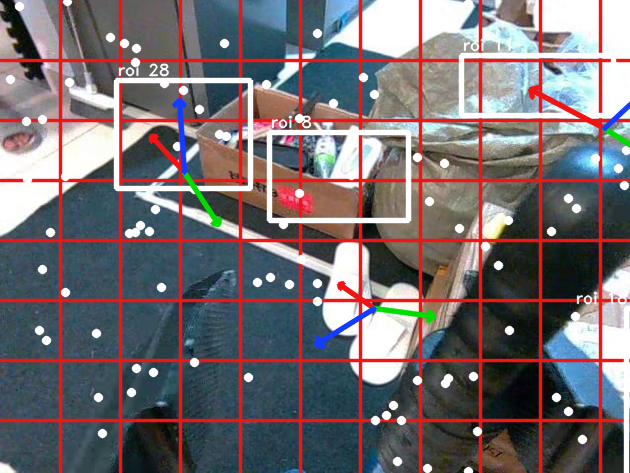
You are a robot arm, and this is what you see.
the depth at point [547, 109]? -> Around 68.8 cm
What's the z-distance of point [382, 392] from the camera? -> Around 77.6 cm
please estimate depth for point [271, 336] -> Around 83.8 cm
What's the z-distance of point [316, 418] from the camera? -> Around 73.9 cm
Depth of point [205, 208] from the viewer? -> Around 107.8 cm
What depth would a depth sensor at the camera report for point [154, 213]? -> Around 105.5 cm
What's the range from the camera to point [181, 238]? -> Around 100.2 cm
